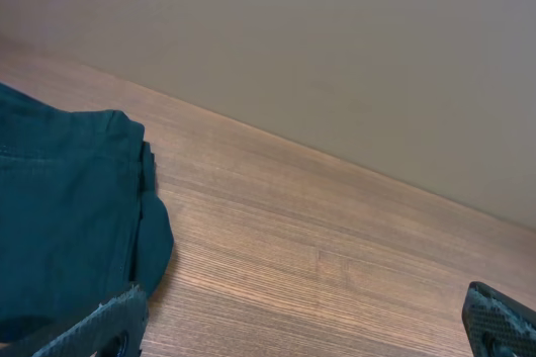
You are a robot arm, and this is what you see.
[request] tcp to the black garment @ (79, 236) along the approach axis, how far
Answer in a sentence.
[reply] Depth-wise, along the approach, the black garment lies in front of the fingers by 12.3 centimetres.
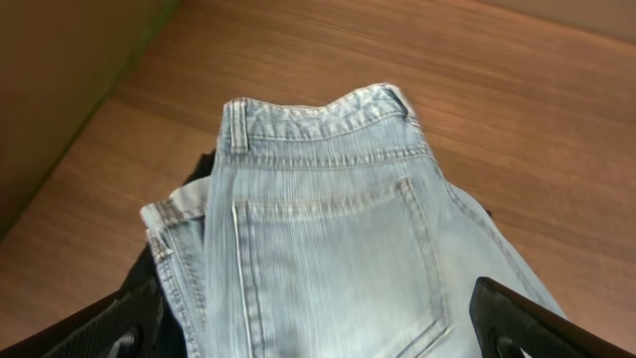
[request] tcp to the black garment @ (144, 268) along the approach axis, how far
Answer in a sentence.
[reply] Depth-wise, along the approach, the black garment @ (144, 268) lies in front of the fingers by 15.1 centimetres.
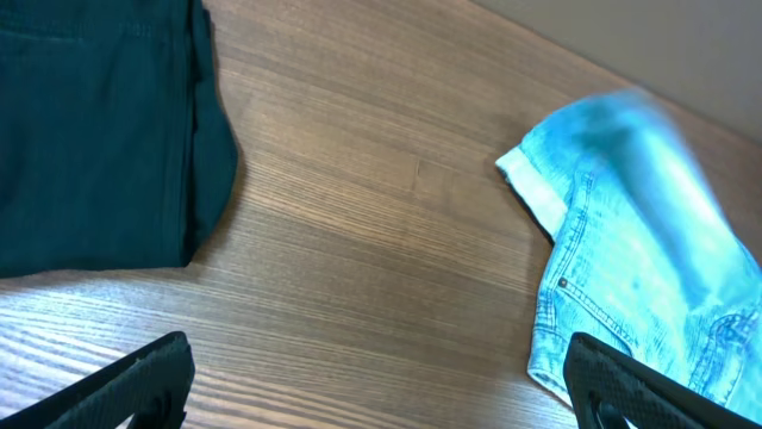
[request] tcp to the black garment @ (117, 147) along the approach axis, how far
Answer in a sentence.
[reply] Depth-wise, along the approach, the black garment lies in front of the fingers by 16.5 centimetres.
